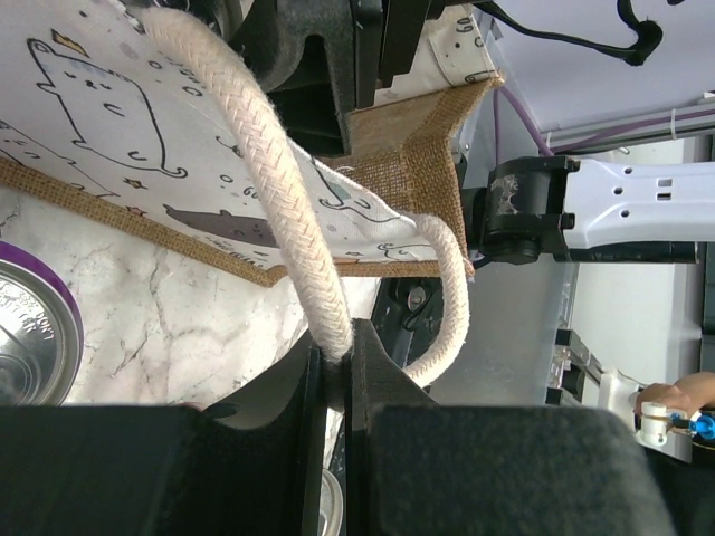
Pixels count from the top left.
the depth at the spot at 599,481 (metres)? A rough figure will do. 0.03
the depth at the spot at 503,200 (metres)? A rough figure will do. 0.38
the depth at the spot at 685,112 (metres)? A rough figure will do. 0.60
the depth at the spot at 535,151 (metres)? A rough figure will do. 0.70
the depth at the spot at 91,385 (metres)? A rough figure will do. 0.23
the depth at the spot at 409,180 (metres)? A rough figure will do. 0.22
